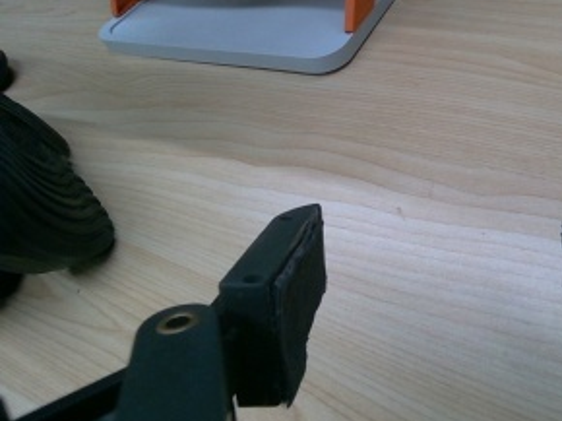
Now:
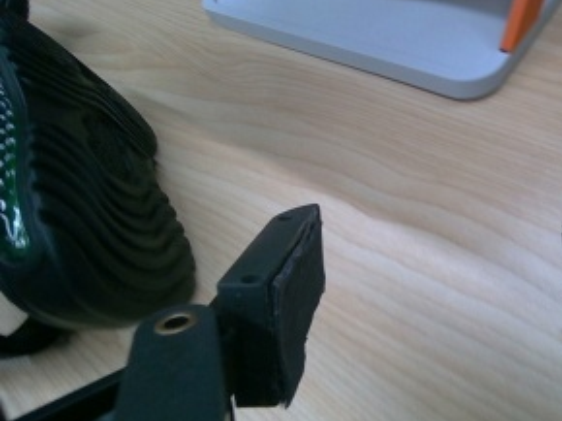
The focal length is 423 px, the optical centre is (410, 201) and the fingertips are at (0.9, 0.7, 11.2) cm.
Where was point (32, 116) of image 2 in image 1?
out of view
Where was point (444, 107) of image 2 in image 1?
[309, 82]
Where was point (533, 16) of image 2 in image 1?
[370, 5]
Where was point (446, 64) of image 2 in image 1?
[304, 48]
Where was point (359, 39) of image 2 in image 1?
[236, 43]
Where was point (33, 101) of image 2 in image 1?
out of view
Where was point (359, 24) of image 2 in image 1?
[235, 32]
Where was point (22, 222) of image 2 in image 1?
out of view
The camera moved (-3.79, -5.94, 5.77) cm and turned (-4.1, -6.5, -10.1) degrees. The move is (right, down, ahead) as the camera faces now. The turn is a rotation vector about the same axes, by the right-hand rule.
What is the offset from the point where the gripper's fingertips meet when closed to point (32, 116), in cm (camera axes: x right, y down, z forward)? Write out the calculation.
Match in image 1: out of view, so can't triangulate
Depth by eye ~ 15.2 cm
Right of the camera = (x - centre x) * depth / focal length = (32 - 410) * 15.2 / 423 = -13.6 cm
Down from the camera = (y - centre y) * depth / focal length = (116 - 201) * 15.2 / 423 = -3.1 cm
Offset = (right, down, depth) - fingertips = (-13.6, -3.1, 15.2) - (0.9, 0.7, 11.2) = (-14.5, -3.8, 4.0) cm
Would closing now pinch that exact spot? no
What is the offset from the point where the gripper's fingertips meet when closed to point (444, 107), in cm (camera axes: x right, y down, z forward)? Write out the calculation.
Match in image 1: (309, 82)
Lens distortion: small
With the camera's turn undone = (309, 82) rotated by (4.1, 6.5, 10.1) degrees = (382, 39)
Disparity in y = 39 - 107 = -68 px
Pixels from centre = 39 - 201 = -162 px
Depth = (focal length * move down - pixels from centre * move ahead) / disparity = (423 * (-5.94) - (-162) * 5.77) / (-68) = (-2512.62 - (-934.74)) / (-68) = -1577.88 / (-68) = 23.2 cm
Right of the camera = (x - centre x) * depth / focal length = (444 - 410) * 23.2 / 423 = 1.9 cm
Down from the camera = (y - centre y) * depth / focal length = (107 - 201) * 23.2 / 423 = -5.2 cm
Offset = (right, down, depth) - fingertips = (1.9, -5.2, 23.2) - (0.9, 0.7, 11.2) = (1.0, -5.9, 12.0) cm
Would closing now pinch that exact spot? no
